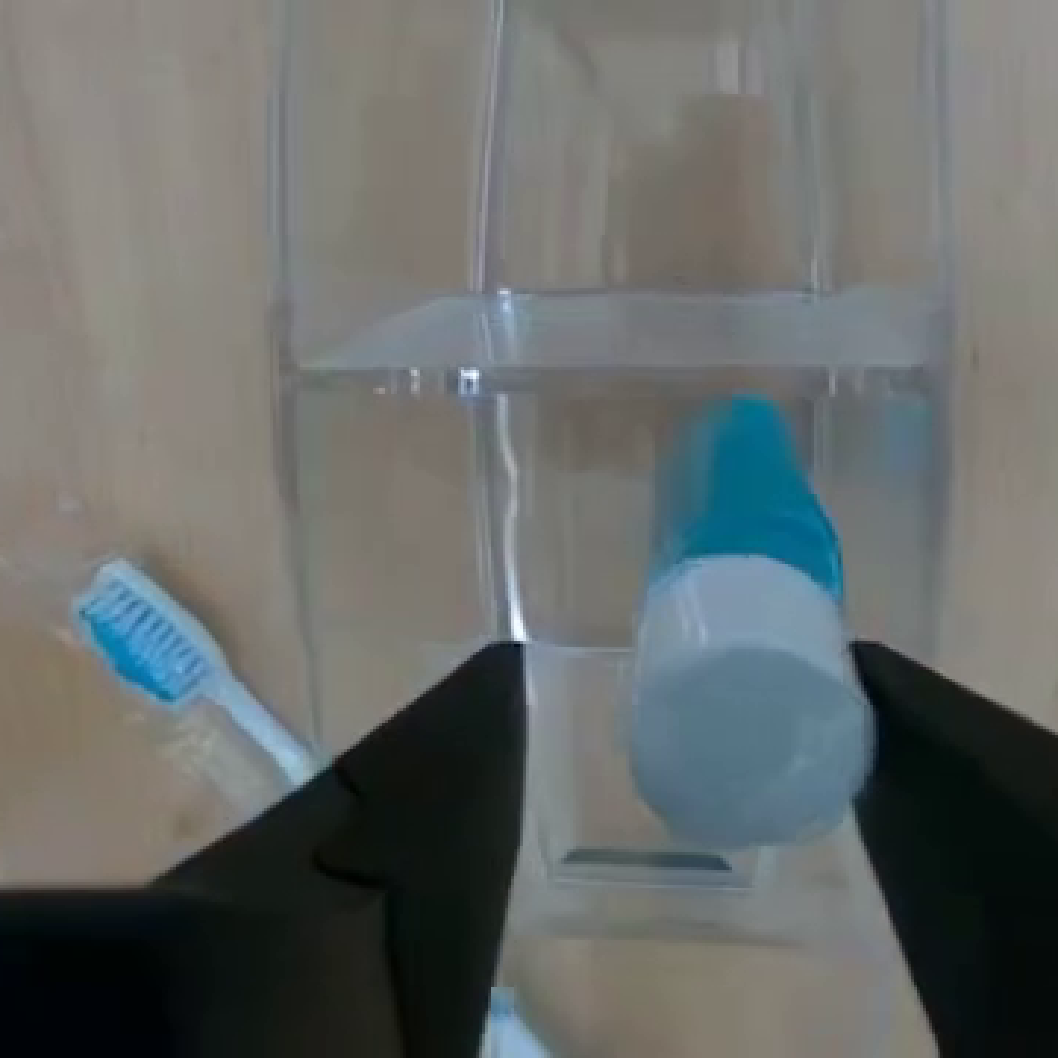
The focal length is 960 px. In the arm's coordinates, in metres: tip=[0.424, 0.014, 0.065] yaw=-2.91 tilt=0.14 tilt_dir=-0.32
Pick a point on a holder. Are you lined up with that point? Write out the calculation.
Holder: at (609, 474)
Spot straight below the gripper: (697, 684)
Offset right in the picture ~ -0.019 m
Offset up in the picture ~ 0.008 m
Picture right, in the arm's axes = (cos(yaw), sin(yaw)) = (cos(-2.91), sin(-2.91)) = (-0.973, -0.230)
Picture up, in the arm's axes = (-sin(yaw), cos(yaw)) = (0.230, -0.973)
Move = offset right * picture right + offset up * picture up = -0.019 * (-0.973, -0.230) + 0.008 * (0.230, -0.973) = (0.020, -0.003) m
Goal = tip + move = (0.424, 0.014) + (0.020, -0.003) = (0.444, 0.011) m
Length of the move = sqrt(0.020**2 + (-0.003)**2) = 0.02022 m
Lined up (within 0.02 m)? 0.02022 >= 0.02, so no
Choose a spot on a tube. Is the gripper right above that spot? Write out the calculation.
Tube: at (747, 630)
Spot straight below the gripper: (697, 684)
Offset right in the picture ~ 0.006 m
Offset up in the picture ~ 0.015 m
Picture right, in the arm's axes = (cos(yaw), sin(yaw)) = (cos(-2.91), sin(-2.91)) = (-0.973, -0.230)
Picture up, in the arm's axes = (-sin(yaw), cos(yaw)) = (0.230, -0.973)
Move = offset right * picture right + offset up * picture up = 0.006 * (-0.973, -0.230) + 0.015 * (0.230, -0.973) = (-0.002, -0.016) m
Goal = tip + move = (0.424, 0.014) + (-0.002, -0.016) = (0.422, -0.002) m
Length of the move = sqrt((-0.002)**2 + (-0.016)**2) = 0.016 m
Lined up (within 0.02 m)? 0.016 < 0.02, so yes
